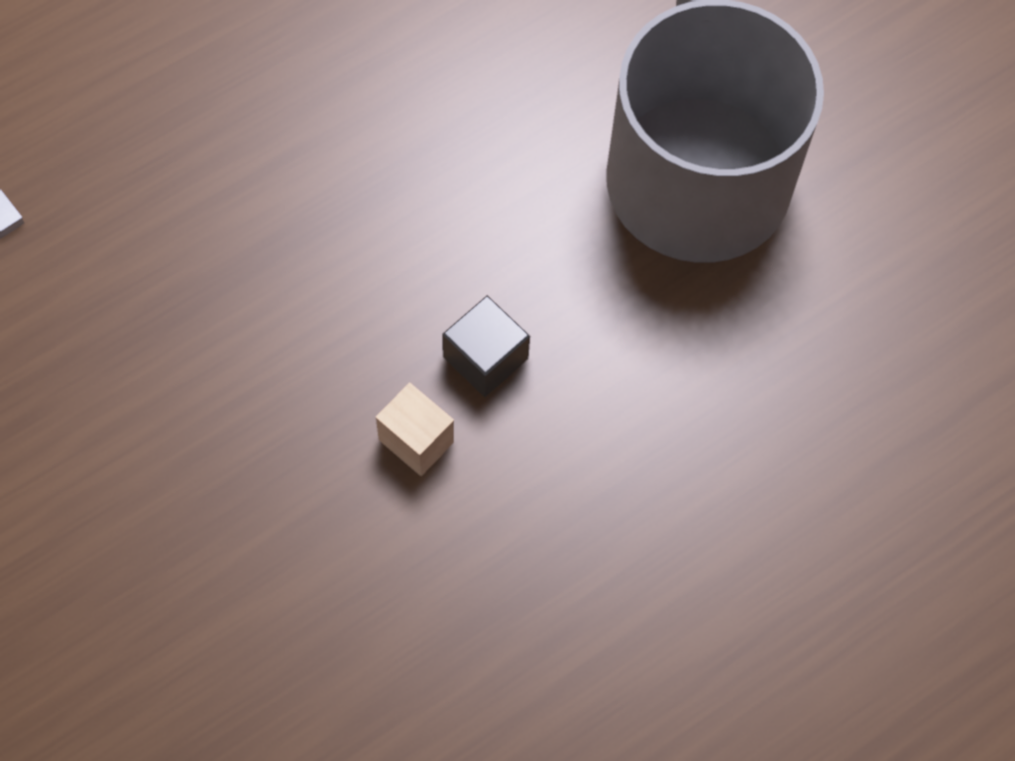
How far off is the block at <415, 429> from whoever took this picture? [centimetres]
80
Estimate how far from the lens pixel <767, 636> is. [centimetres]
80
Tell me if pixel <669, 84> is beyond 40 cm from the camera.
yes
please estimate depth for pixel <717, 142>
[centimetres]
88
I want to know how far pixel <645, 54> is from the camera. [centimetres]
83
